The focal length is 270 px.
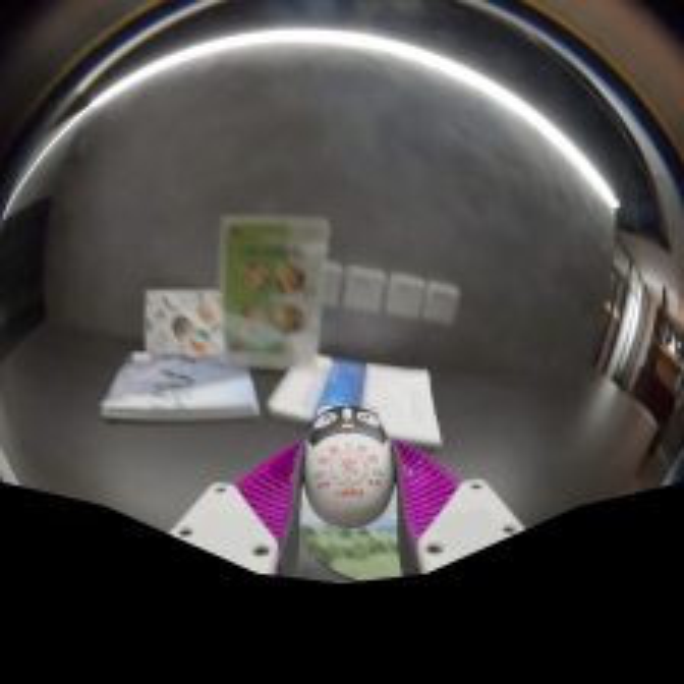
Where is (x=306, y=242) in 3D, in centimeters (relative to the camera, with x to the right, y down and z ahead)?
(-6.8, -18.9, 48.7)

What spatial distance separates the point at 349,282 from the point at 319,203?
0.640 ft

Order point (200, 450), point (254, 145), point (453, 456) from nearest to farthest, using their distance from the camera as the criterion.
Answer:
point (200, 450) < point (453, 456) < point (254, 145)

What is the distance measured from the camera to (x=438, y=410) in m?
0.53

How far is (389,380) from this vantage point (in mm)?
571

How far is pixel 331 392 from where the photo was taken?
49.9cm

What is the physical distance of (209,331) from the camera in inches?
22.57

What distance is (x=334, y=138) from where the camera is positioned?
0.47 meters

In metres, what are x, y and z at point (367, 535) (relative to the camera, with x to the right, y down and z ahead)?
(0.030, 0.228, 0.250)

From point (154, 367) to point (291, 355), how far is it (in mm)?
313

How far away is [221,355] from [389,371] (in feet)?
1.28

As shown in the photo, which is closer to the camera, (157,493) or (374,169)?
(157,493)

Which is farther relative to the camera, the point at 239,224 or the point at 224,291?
the point at 224,291

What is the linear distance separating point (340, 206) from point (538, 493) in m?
0.70

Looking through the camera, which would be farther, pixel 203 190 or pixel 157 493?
pixel 203 190

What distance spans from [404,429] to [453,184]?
574 millimetres

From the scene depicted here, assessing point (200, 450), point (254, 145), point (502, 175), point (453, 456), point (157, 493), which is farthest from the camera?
point (502, 175)

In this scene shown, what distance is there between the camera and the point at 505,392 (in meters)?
0.65

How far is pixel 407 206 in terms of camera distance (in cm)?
55.2

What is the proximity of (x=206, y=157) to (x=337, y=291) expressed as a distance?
469 mm

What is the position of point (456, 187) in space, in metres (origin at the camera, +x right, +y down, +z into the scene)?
(0.284, -0.382, 0.540)

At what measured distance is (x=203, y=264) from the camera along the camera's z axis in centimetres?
54.7

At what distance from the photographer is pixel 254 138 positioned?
1.474 ft
